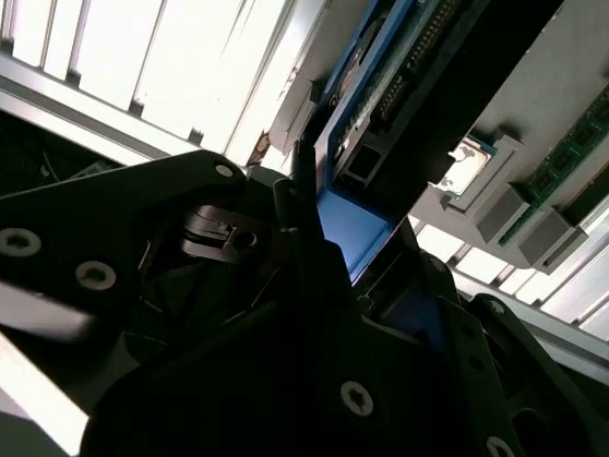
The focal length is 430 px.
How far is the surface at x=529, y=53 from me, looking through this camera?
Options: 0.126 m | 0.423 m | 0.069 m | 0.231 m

0.231 m

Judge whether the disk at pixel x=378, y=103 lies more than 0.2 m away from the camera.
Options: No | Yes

No

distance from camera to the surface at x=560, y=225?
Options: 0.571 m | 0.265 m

0.265 m

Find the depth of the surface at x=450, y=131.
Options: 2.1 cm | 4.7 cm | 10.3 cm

10.3 cm

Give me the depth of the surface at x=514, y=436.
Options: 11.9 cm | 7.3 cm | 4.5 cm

7.3 cm

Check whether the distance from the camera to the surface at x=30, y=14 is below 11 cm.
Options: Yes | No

No

